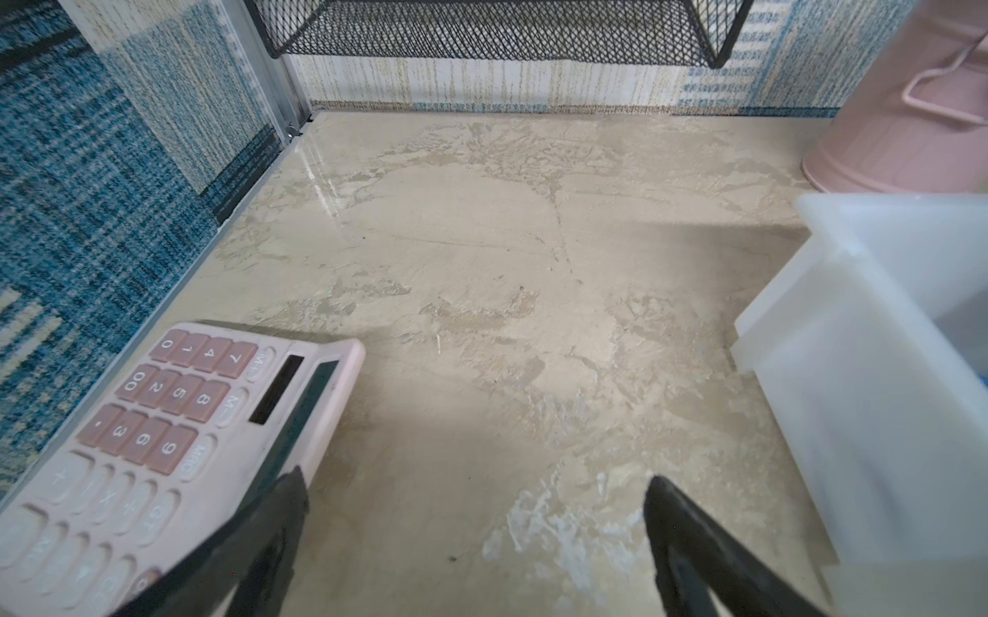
1. Looking down the gripper's axis, how far ahead of the tips is the pink calculator at (175, 427) in inches? Answer in a sentence.
The gripper's remaining advance to be level with the pink calculator at (175, 427) is 2.3 inches.
2. am i left of the pink calculator at (175, 427)
Write 1 for yes and 0 for no.
0
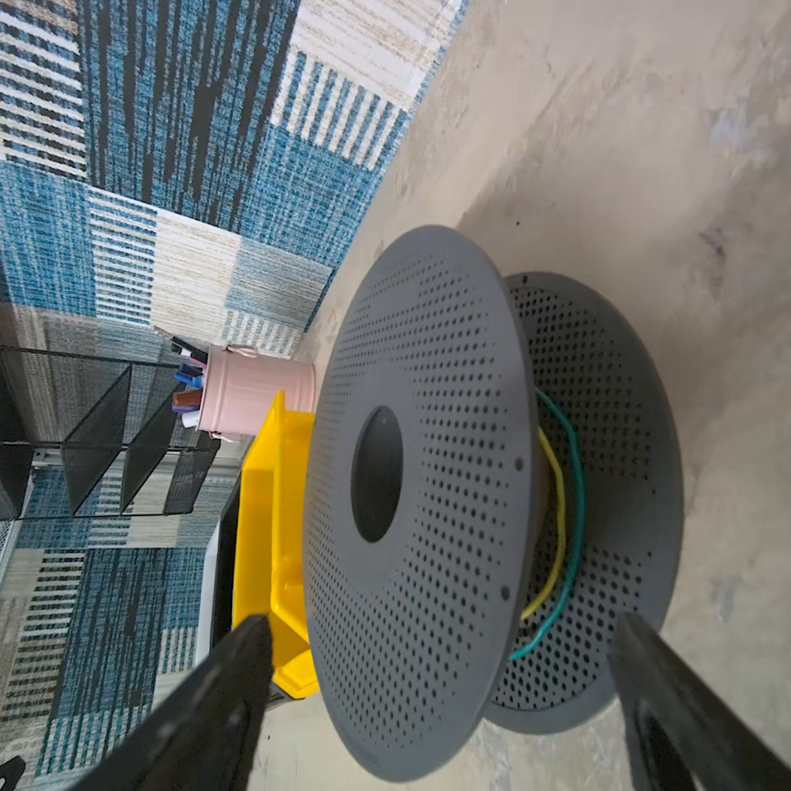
3. Looking down the gripper's axis, how far ahead of the tips is the grey spool at (453, 409) in inches? Answer in a sentence.
The gripper's remaining advance to be level with the grey spool at (453, 409) is 2.6 inches.
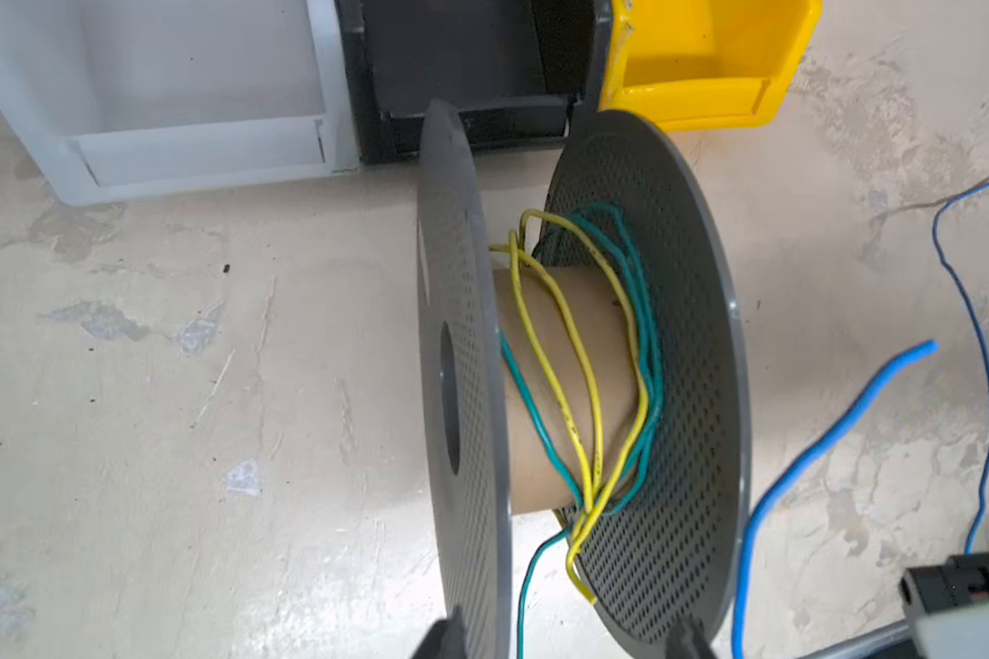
4. Looking down the gripper's axis, how far ahead of the tips is the spool at (674, 381) in inches? Answer in a sentence.
The gripper's remaining advance to be level with the spool at (674, 381) is 4.1 inches.
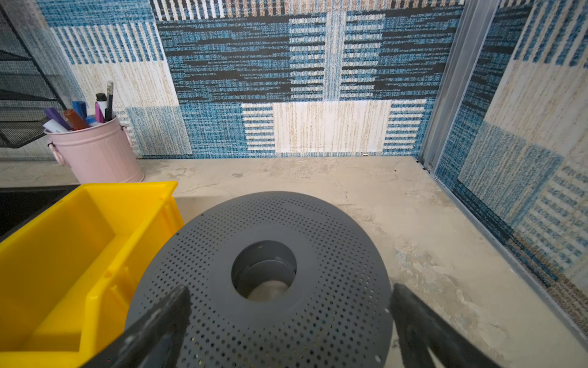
5. Looking down the gripper's axis, how far ahead of the tips is the gray round reel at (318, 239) in inches? Answer in a sentence.
The gripper's remaining advance to be level with the gray round reel is 3.8 inches.
